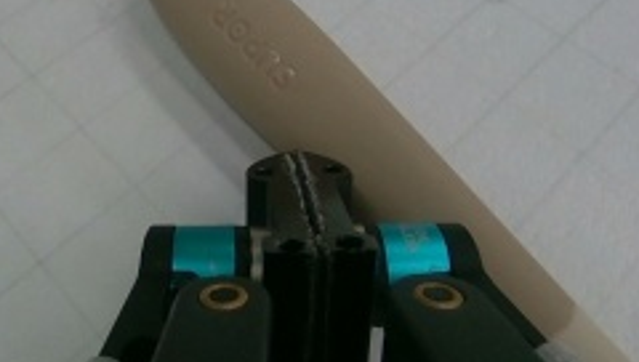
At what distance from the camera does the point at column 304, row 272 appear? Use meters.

0.071 m

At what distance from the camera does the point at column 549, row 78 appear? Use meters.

0.135 m

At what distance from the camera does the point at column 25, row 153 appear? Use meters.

0.116 m

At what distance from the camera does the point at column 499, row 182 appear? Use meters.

0.123 m

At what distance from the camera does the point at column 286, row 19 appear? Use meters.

0.103 m

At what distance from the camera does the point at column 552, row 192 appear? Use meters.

0.122 m

